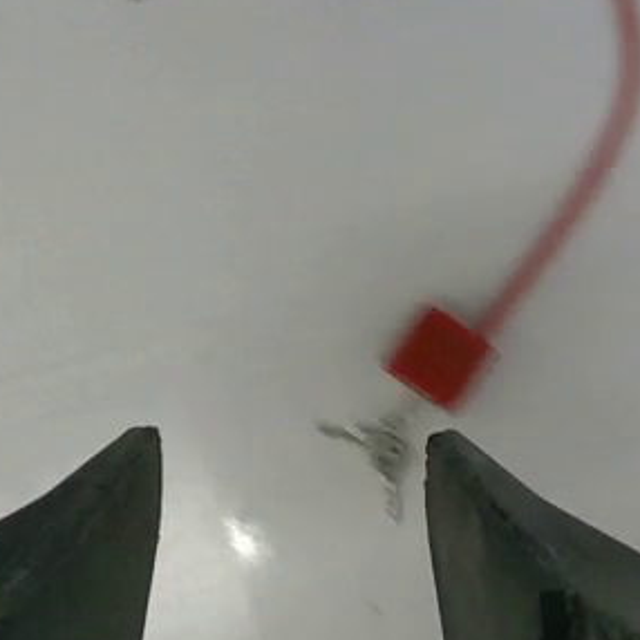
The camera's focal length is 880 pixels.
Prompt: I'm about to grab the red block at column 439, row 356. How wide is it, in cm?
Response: 3.2 cm.

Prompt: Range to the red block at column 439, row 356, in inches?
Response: 13.4 in.

